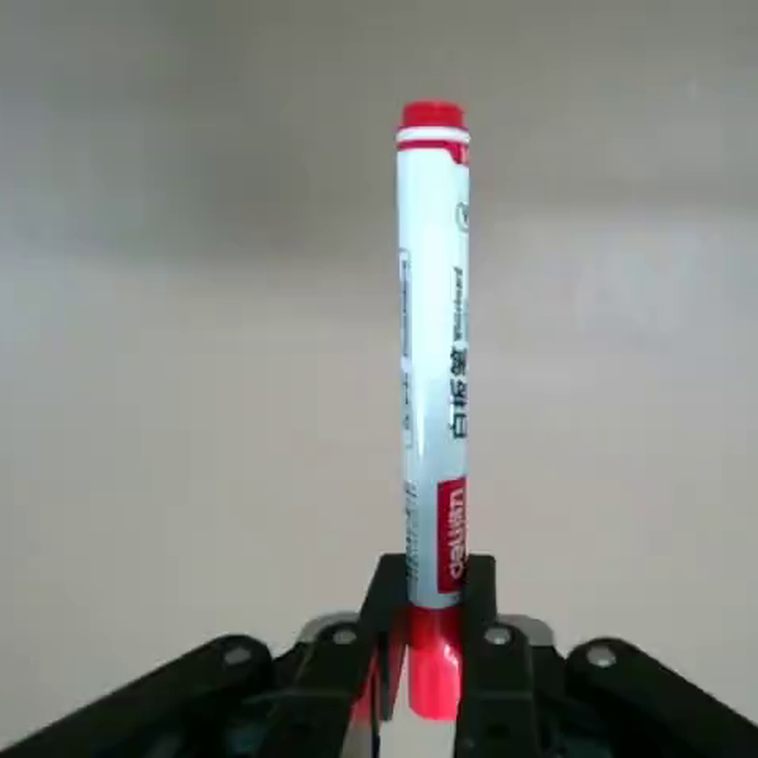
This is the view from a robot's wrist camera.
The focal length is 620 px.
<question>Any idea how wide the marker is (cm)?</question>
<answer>1.3 centimetres.</answer>
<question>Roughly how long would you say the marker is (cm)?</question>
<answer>12.9 centimetres.</answer>
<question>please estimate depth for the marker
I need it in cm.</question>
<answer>11.2 centimetres.</answer>
